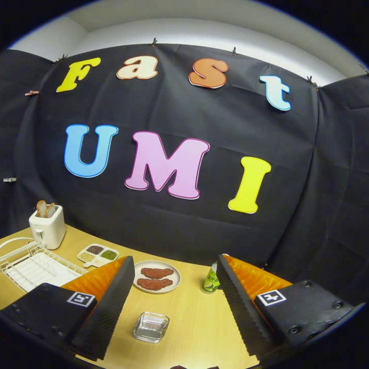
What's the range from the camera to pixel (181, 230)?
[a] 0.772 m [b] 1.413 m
[a] 0.772 m
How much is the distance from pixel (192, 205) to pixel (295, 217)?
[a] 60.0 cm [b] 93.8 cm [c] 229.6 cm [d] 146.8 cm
[a] 60.0 cm
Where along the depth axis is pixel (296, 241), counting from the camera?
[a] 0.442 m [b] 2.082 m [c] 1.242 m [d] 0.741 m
[d] 0.741 m
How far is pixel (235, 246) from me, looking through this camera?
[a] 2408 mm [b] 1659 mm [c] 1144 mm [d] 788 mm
[d] 788 mm
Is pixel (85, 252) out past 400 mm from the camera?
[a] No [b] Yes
[b] Yes
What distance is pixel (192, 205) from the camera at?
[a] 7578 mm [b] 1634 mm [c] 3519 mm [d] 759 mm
[d] 759 mm
